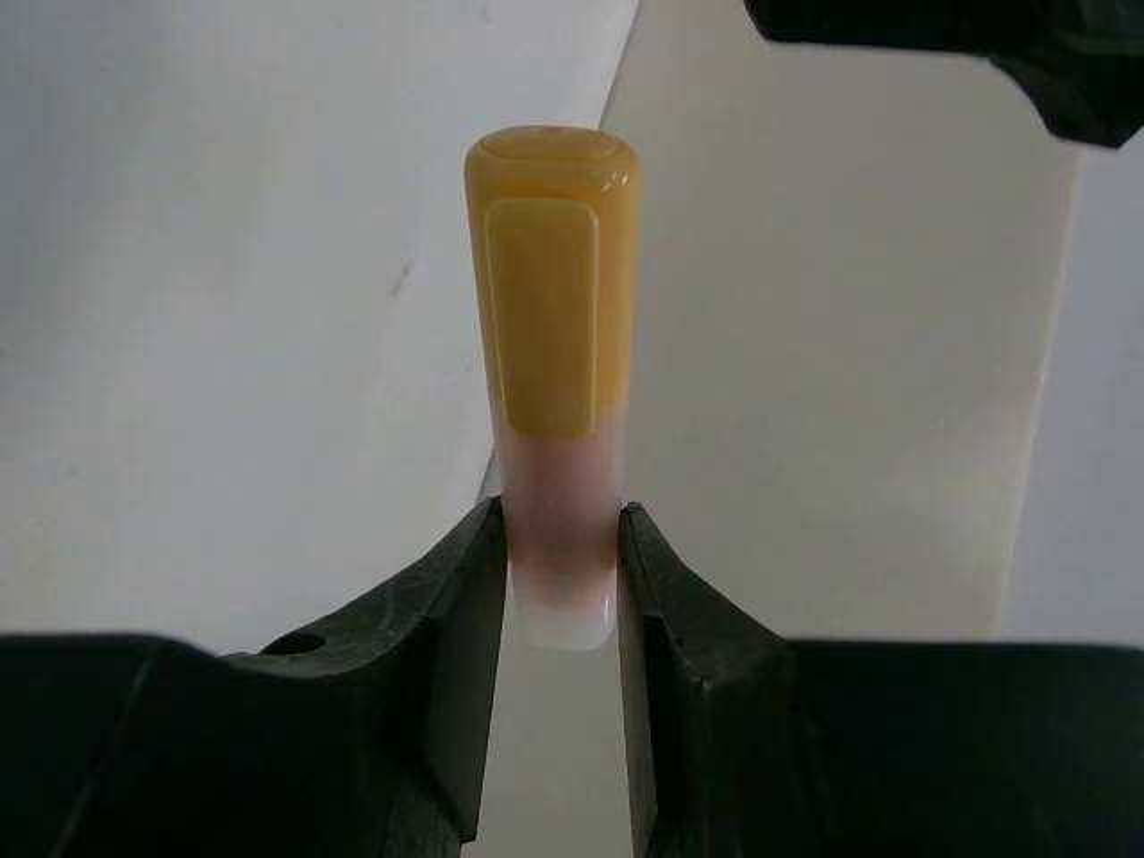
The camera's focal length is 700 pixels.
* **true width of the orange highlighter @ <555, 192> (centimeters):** 2.3
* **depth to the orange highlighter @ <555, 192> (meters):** 0.089
